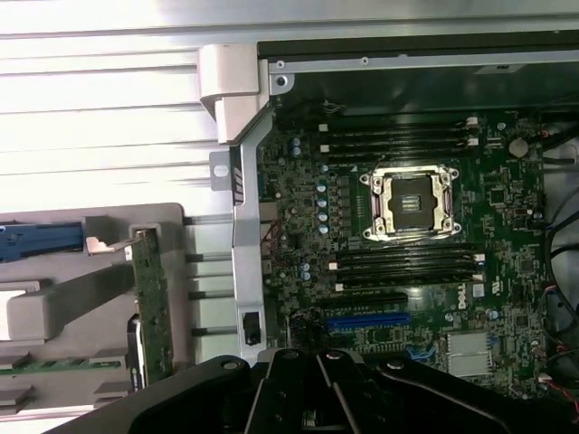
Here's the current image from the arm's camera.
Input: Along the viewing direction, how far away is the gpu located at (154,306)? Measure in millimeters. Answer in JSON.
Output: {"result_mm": 320}
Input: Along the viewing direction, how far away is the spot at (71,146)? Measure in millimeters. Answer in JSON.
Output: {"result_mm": 370}
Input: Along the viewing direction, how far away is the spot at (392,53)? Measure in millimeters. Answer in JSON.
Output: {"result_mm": 210}
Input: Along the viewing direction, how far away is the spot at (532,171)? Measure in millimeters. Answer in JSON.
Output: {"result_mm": 366}
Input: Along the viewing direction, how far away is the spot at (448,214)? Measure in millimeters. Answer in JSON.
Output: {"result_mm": 361}
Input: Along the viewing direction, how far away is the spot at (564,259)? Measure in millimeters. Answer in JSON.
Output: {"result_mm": 384}
